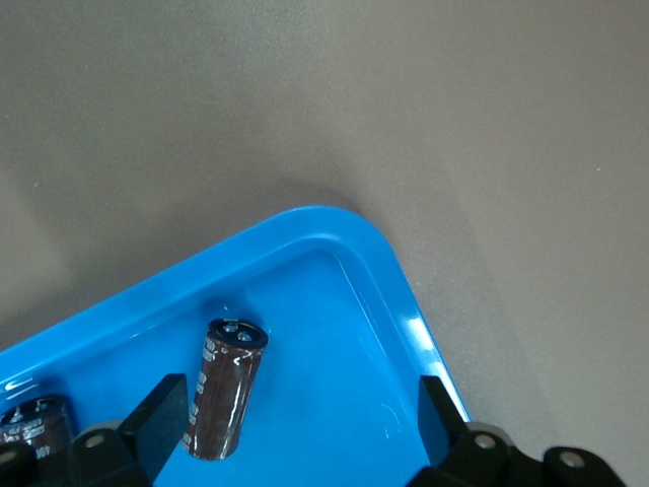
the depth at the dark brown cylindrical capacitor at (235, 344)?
0.173 m

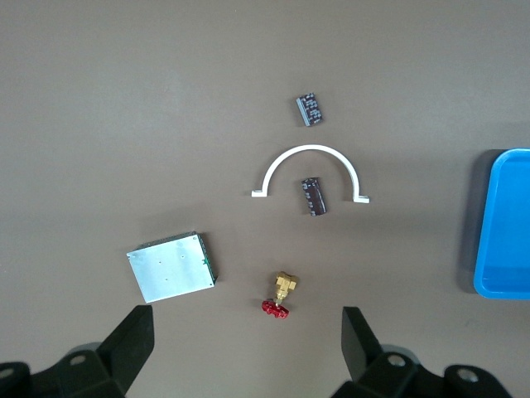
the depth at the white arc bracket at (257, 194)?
0.539 m

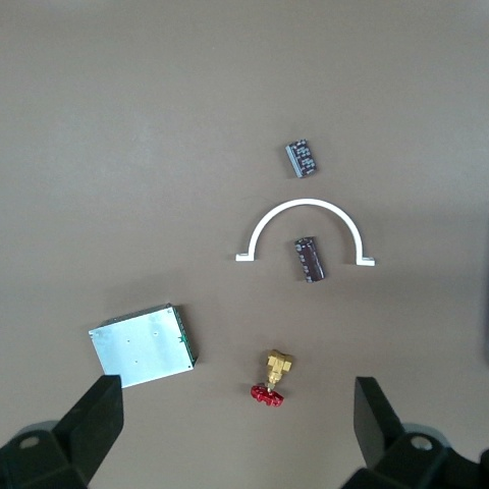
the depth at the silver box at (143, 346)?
0.572 m

